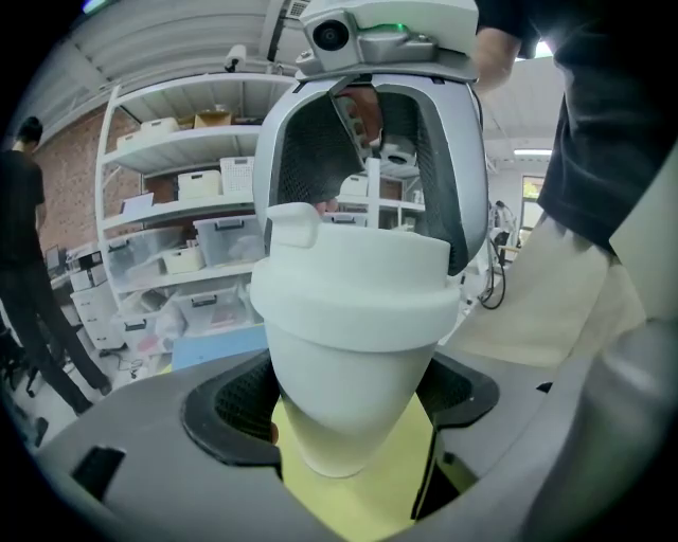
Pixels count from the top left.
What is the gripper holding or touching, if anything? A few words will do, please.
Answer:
A white cup-shaped object
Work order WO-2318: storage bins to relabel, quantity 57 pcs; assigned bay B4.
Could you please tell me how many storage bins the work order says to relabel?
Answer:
The work order says to relabel 57 pcs.
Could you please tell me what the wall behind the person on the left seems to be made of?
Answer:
The wall seems to be made of brick.
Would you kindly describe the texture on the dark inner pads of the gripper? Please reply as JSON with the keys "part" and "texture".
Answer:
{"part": "dark inner pads of the gripper", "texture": "fine, mesh-like grid"}
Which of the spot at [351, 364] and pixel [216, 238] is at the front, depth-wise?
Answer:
The spot at [351, 364]
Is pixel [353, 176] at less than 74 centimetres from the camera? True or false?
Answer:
False
